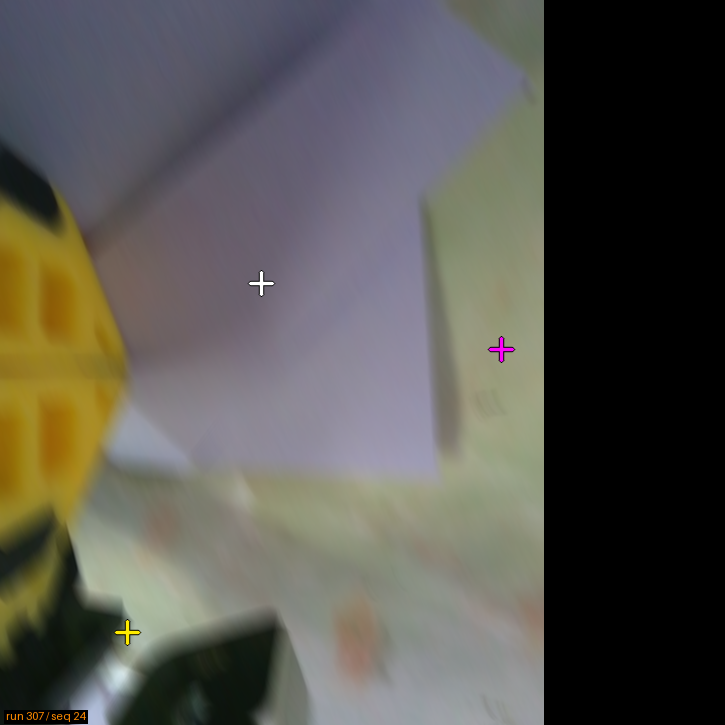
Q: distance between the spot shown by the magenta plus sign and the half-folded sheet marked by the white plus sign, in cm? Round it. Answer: 4cm
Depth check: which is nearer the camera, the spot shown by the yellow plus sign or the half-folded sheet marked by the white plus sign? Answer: The half-folded sheet marked by the white plus sign
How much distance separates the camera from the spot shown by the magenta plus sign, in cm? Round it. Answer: 7cm
